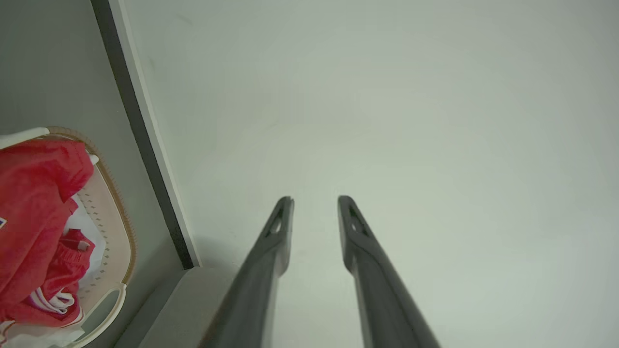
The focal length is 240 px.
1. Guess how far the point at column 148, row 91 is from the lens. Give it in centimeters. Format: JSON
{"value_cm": 54.3}
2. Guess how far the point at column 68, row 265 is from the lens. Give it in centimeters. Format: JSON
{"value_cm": 30.7}
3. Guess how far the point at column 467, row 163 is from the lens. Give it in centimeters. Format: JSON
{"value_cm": 58.1}
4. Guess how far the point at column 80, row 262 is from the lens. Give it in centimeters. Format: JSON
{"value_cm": 32.2}
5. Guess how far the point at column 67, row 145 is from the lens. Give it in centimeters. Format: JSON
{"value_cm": 29.9}
